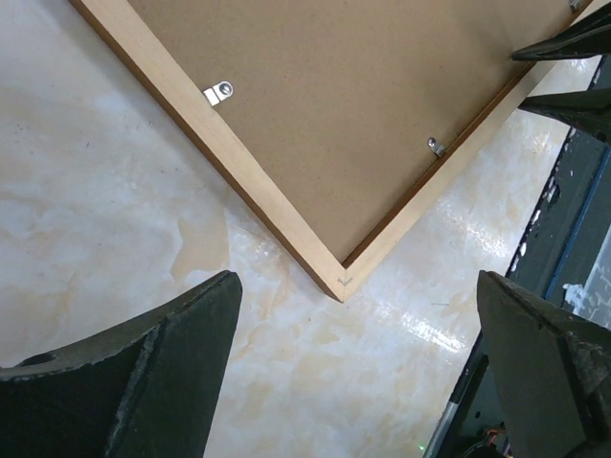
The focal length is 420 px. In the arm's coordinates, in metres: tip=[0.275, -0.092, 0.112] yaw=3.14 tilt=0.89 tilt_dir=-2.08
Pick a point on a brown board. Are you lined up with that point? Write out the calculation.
Brown board: pixel (367, 76)
Spot straight below the gripper: (266, 244)
Offset right in the image ≈ 0.064 m
Offset up in the image ≈ 0.099 m
Image right, in the arm's axes = (cos(yaw), sin(yaw)) = (cos(3.14), sin(3.14)) = (-1.000, 0.002)
Image up, in the arm's axes = (-sin(yaw), cos(yaw)) = (-0.002, -1.000)
Move = offset right * image right + offset up * image up = 0.064 * (-1.000, 0.002) + 0.099 * (-0.002, -1.000) = (-0.064, -0.099) m
Target = tip + move = (0.275, -0.092) + (-0.064, -0.099) = (0.211, -0.191) m
Length of the move = sqrt((-0.064)^2 + (-0.099)^2) = 0.118 m
Lined up (within 0.02 m)? 0.118 >= 0.02, so no
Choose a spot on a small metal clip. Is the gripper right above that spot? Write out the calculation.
Small metal clip: pixel (220, 91)
Spot straight below the gripper: (266, 244)
Offset right in the image ≈ -0.024 m
Offset up in the image ≈ 0.080 m
Image right, in the arm's axes = (cos(yaw), sin(yaw)) = (cos(3.14), sin(3.14)) = (-1.000, 0.002)
Image up, in the arm's axes = (-sin(yaw), cos(yaw)) = (-0.002, -1.000)
Move = offset right * image right + offset up * image up = -0.024 * (-1.000, 0.002) + 0.080 * (-0.002, -1.000) = (0.024, -0.080) m
Target = tip + move = (0.275, -0.092) + (0.024, -0.080) = (0.299, -0.172) m
Length of the move = sqrt(0.024^2 + (-0.080)^2) = 0.084 m
Lined up (within 0.02 m)? 0.084 >= 0.02, so no
